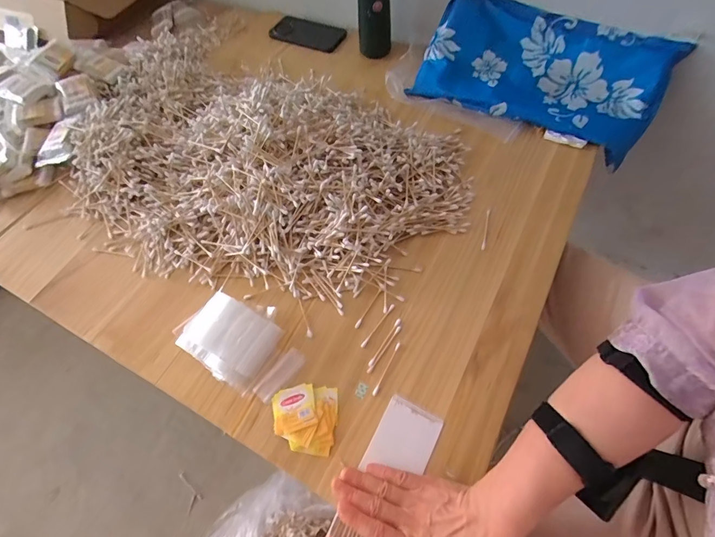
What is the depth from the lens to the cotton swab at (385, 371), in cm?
43.7
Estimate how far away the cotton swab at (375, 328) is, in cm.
46.3
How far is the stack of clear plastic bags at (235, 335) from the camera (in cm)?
45.1
